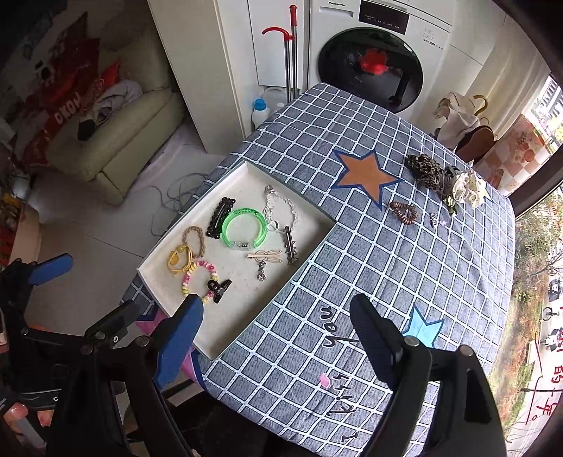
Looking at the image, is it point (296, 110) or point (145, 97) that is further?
point (145, 97)

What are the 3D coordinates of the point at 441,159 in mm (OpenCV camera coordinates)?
(441, -215, 420)

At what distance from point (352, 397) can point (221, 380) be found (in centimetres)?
21.4

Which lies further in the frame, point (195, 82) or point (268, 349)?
point (195, 82)

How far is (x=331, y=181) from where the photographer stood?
0.40 metres

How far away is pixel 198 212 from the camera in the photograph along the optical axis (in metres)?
0.38

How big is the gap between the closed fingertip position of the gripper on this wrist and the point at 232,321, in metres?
0.22

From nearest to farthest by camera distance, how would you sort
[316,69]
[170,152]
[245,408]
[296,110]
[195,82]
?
[245,408] → [296,110] → [195,82] → [316,69] → [170,152]

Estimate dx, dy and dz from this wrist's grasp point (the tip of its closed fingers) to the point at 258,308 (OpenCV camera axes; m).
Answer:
(-0.028, 0.070, 0.195)

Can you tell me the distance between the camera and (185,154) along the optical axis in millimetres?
1165

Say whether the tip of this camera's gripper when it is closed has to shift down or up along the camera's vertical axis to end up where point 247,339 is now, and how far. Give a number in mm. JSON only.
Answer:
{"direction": "down", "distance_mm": 118}

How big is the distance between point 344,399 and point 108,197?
117.0 cm

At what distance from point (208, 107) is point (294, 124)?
0.60 meters

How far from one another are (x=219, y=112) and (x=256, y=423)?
1.08m

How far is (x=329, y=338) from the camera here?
0.30 metres

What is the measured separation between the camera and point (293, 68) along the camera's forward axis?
66.4cm

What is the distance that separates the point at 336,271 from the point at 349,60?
922 mm

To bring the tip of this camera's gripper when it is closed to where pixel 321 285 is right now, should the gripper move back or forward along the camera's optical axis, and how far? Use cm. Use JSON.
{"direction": "forward", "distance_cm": 20.5}

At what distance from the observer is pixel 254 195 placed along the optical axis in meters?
0.39

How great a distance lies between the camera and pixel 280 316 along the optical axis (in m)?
0.32

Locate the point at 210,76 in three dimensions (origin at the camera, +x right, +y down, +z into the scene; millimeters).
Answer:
(-258, -645, 648)

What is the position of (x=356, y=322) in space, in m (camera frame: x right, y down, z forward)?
(0.045, 0.046, 0.108)

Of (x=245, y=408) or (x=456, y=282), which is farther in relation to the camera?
(x=456, y=282)

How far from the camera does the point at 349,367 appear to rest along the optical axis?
285 mm

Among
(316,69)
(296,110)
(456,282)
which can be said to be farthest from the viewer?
(316,69)

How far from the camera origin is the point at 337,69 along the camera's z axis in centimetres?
72.7

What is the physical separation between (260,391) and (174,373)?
271mm
